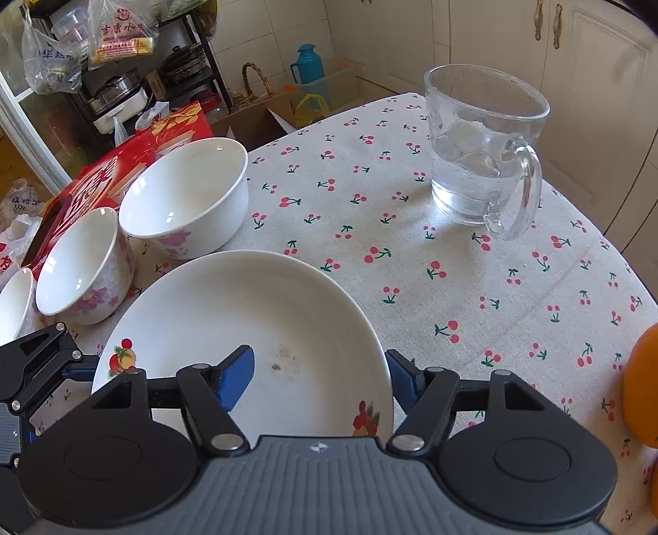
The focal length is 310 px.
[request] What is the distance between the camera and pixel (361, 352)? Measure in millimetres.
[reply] 129 mm
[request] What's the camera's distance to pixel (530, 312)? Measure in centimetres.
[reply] 15.9 cm
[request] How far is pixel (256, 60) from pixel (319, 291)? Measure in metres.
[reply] 1.614 m
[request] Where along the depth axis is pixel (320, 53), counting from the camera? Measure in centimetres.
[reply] 135.6 cm
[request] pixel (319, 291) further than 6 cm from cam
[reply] Yes
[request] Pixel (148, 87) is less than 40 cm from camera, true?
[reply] No
